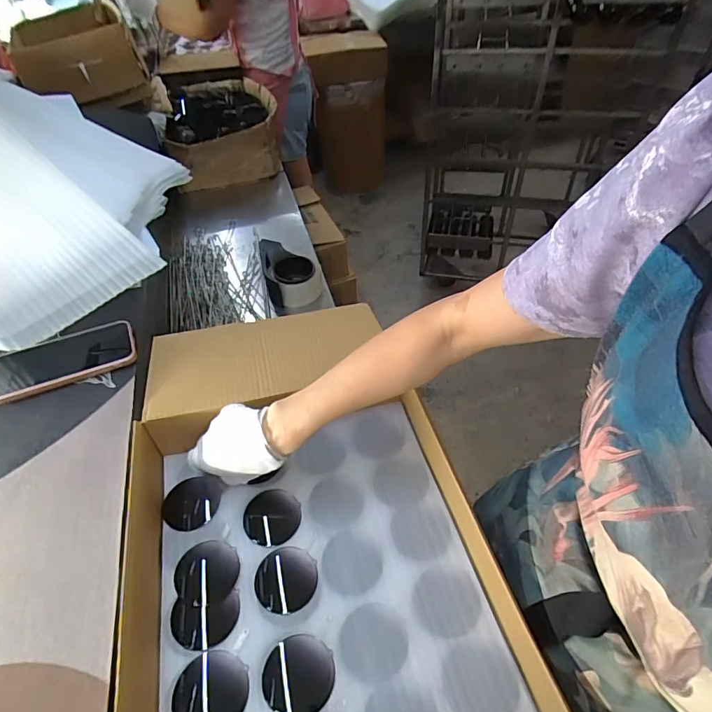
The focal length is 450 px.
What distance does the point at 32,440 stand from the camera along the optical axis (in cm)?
49.7

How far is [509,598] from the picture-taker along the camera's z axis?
1.455 feet

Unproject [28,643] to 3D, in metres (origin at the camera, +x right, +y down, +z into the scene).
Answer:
(-0.266, 0.234, 0.364)

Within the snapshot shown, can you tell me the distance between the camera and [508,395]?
1.577 m

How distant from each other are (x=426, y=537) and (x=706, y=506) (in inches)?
13.12

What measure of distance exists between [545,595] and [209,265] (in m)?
0.822

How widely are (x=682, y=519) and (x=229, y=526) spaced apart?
432mm

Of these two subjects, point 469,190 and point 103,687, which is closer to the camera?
point 103,687

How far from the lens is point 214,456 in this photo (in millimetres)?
480

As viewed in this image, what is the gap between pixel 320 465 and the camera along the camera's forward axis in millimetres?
554

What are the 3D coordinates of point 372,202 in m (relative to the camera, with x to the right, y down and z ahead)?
(0.094, -0.897, 2.625)

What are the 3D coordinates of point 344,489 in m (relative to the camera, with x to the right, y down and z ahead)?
(-0.013, 0.160, 0.535)

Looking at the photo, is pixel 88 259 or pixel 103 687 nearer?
pixel 103 687

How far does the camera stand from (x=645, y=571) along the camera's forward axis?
225 millimetres

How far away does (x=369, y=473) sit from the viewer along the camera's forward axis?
1.796ft

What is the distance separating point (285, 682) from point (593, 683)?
0.846 feet

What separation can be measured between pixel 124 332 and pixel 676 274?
0.614 m

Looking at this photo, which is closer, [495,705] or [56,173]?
[495,705]

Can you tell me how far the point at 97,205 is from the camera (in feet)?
2.279

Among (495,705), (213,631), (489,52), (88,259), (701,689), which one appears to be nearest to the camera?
(701,689)

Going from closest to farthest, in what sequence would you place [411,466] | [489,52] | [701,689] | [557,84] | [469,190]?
[701,689] < [411,466] < [489,52] < [557,84] < [469,190]

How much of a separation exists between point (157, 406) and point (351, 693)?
1.164 feet

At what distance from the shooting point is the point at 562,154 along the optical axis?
7.290 feet
